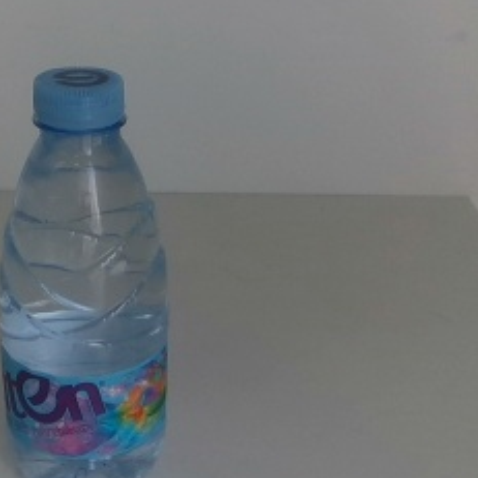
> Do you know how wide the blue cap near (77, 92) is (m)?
0.031
